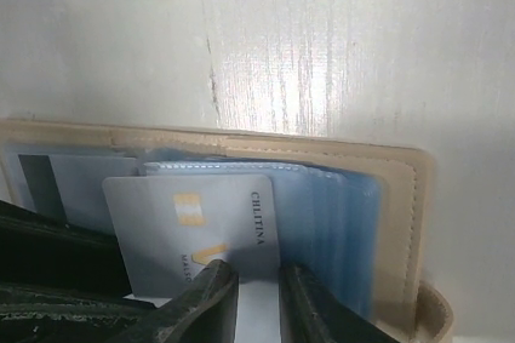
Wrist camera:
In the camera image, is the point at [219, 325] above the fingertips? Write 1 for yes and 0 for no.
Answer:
0
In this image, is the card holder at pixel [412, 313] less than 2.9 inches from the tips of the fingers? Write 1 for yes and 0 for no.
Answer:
1
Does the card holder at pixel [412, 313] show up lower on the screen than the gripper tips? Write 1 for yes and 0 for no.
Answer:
1
